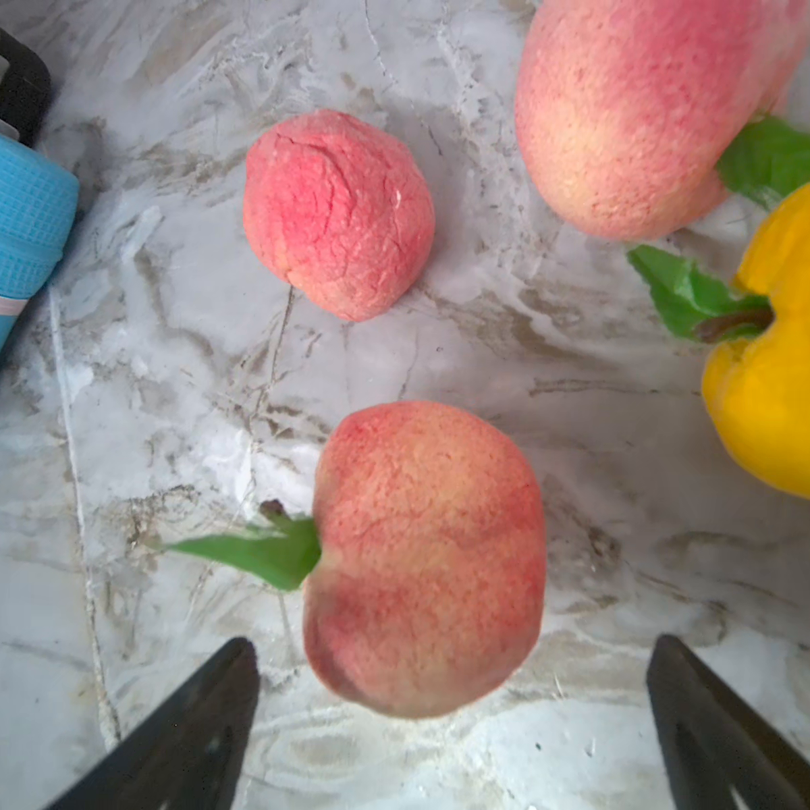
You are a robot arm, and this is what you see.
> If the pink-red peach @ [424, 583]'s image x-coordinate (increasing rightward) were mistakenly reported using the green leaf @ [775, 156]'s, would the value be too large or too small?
Too large
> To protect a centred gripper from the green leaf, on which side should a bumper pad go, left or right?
Right
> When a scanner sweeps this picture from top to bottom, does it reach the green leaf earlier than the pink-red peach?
Yes
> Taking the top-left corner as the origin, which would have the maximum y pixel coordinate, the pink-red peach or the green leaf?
The pink-red peach
